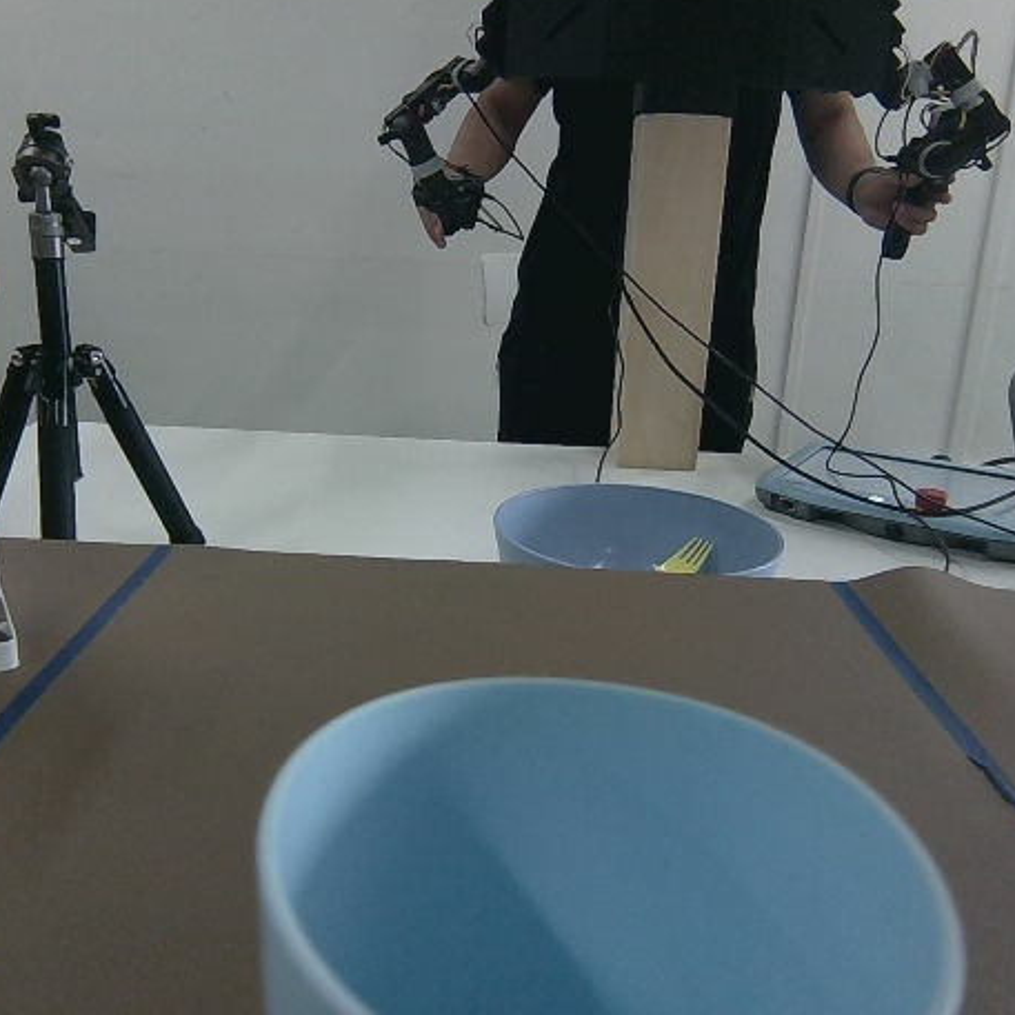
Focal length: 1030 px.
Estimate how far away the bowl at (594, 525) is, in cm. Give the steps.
Real size: about 19.6 cm
Opposite edges: (493, 520), (777, 534)
Size in pixels = sqrt((777 - 493)^2 + (534 - 520)^2) = 284 px
Depth = focal length * real size / size in pixels = 1030 * 19.6 / 284 = 71.1 cm
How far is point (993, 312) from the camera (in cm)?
243.4
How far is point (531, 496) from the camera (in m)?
0.761
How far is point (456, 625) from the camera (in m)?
0.529
